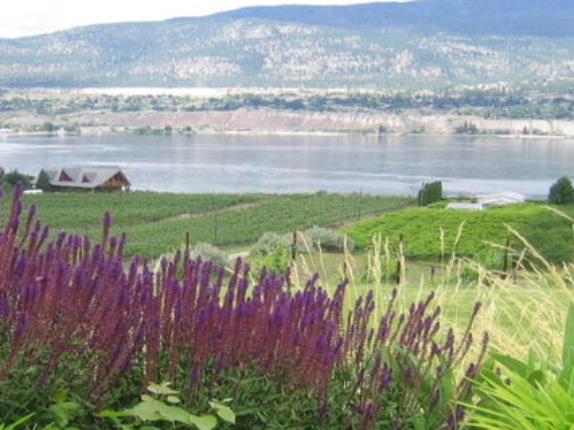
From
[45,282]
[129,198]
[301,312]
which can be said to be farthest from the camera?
[129,198]

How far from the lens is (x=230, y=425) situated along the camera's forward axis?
3579 mm

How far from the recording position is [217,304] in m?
3.63

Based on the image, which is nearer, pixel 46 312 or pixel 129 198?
pixel 46 312

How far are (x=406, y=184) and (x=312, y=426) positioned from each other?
74271 millimetres

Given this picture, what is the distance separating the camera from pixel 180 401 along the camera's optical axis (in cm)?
347

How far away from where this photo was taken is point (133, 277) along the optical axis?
3532mm

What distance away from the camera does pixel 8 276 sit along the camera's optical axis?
3138 mm

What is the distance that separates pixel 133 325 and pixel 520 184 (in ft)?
253

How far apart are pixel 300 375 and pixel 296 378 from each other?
2 centimetres

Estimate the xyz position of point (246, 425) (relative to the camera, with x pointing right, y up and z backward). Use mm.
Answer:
(-166, -861, -3633)

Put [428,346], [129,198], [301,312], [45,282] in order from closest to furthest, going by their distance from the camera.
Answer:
[45,282]
[301,312]
[428,346]
[129,198]

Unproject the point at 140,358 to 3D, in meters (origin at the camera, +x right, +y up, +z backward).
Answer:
(-0.58, -0.57, -3.51)

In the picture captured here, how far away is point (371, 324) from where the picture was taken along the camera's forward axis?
5243 mm

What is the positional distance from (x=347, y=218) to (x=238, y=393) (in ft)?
158

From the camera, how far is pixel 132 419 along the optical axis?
3.36 metres

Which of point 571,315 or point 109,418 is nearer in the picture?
point 109,418

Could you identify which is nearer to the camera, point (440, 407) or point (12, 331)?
point (12, 331)

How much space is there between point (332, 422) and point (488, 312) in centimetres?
223

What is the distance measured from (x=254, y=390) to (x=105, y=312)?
758 millimetres

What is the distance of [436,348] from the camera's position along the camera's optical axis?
3895mm

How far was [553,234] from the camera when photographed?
132 feet

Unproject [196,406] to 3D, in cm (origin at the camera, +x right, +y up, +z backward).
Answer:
(-35, -75, -344)
